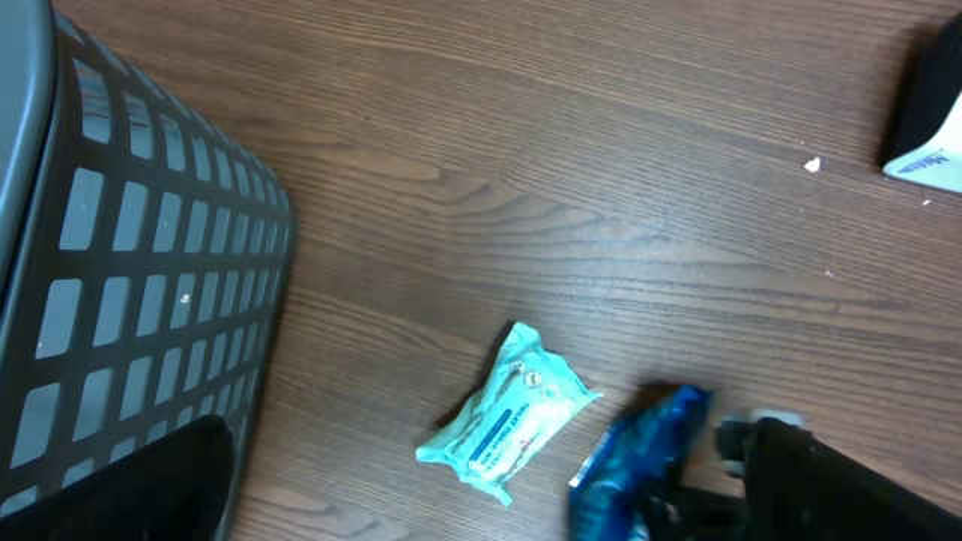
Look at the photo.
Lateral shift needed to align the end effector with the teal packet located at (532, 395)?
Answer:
1.4in right
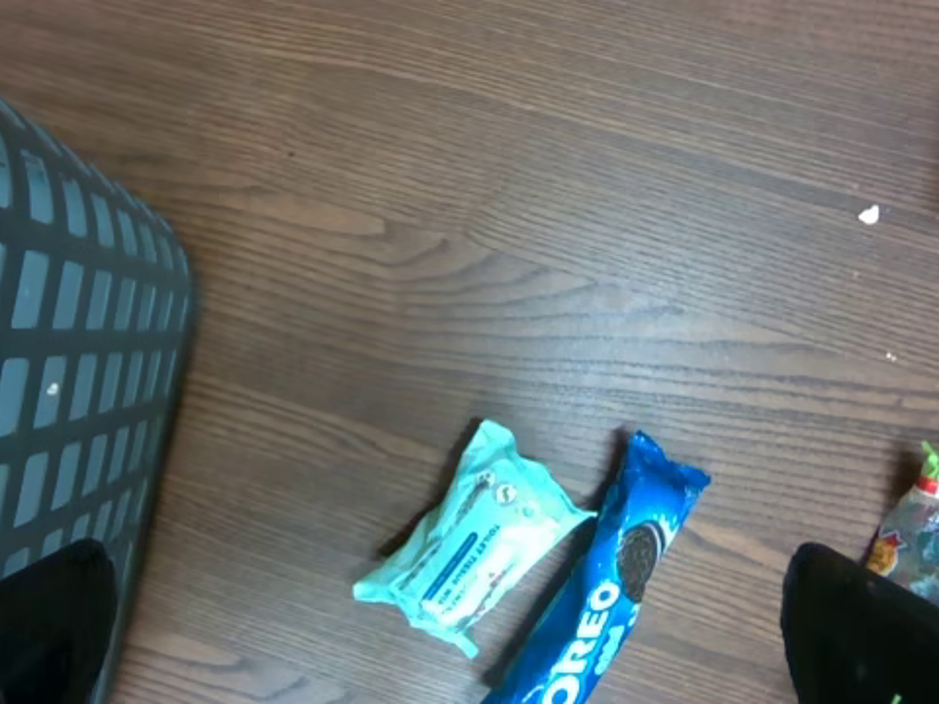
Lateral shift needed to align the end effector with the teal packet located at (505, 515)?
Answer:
1.4in right
